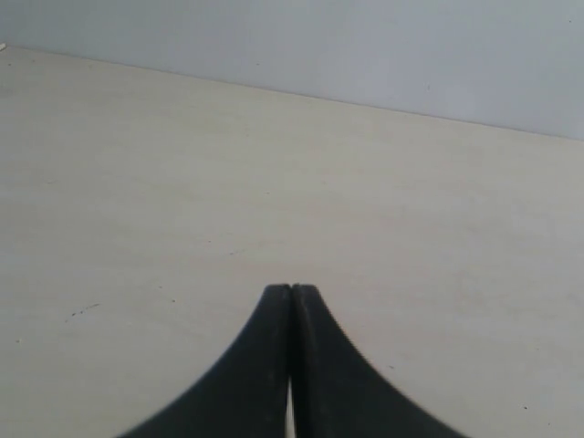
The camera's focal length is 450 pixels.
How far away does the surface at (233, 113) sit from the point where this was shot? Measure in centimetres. Somewhere near 59.5cm.
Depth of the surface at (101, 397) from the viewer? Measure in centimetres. Depth: 26.8cm.
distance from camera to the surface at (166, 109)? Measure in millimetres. Depth: 575mm.
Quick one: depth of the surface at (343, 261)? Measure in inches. 15.6in or so.
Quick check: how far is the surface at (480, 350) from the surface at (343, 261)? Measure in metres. About 0.125m.
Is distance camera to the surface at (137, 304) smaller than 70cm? yep
